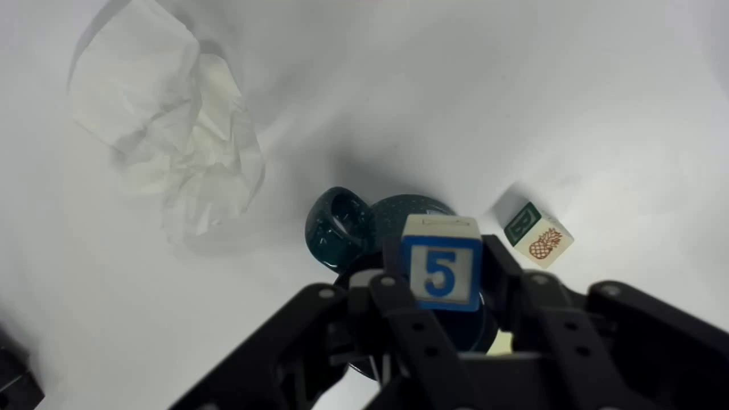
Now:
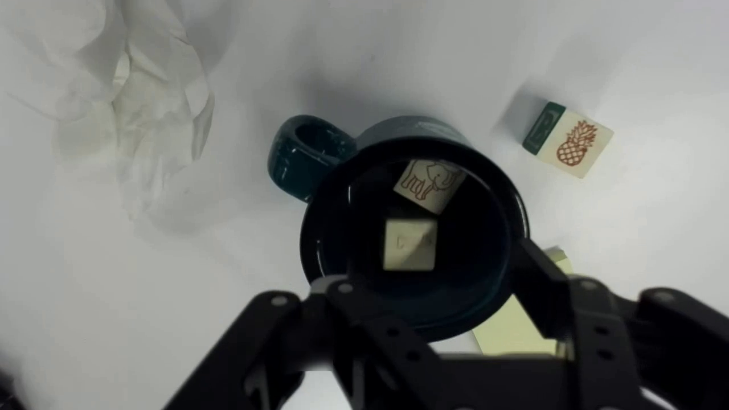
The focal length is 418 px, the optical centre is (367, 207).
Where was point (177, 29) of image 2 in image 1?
[238, 98]
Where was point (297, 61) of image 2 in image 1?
[333, 138]
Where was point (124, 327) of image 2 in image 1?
[141, 324]
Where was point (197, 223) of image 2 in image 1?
[224, 249]
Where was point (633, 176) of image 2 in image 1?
[585, 265]
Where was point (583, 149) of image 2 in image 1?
[549, 248]
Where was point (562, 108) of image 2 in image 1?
[538, 214]
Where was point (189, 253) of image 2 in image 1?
[212, 272]
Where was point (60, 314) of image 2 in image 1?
[85, 306]
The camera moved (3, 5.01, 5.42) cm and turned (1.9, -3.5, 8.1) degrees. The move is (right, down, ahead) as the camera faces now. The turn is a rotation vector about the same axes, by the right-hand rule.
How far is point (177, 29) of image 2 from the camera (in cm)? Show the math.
In image 1: (238, 98)
Lens distortion: small
Without the rotation = (238, 98) rotated by (-1.9, 3.5, -8.1) degrees = (254, 131)
Shift in y = 131 - 29 = 102 px
Pixels from centre = 131 - 207 = -76 px
Depth = (focal length · move down - pixels from centre · move ahead) / shift = (418 · 5.01 - (-76) · 5.42) / 102 = (2094.18 - (-411.92)) / 102 = 2506.1 / 102 = 24.6 cm
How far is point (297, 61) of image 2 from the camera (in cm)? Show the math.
In image 1: (333, 138)
Lens distortion: small
Without the rotation = (333, 138) rotated by (-1.9, 3.5, -8.1) degrees = (350, 156)
Shift in y = 156 - 61 = 95 px
Pixels from centre = 156 - 207 = -51 px
Depth = (focal length · move down - pixels from centre · move ahead) / shift = (418 · 5.01 - (-51) · 5.42) / 95 = (2094.18 - (-276.42)) / 95 = 2370.6 / 95 = 25.0 cm
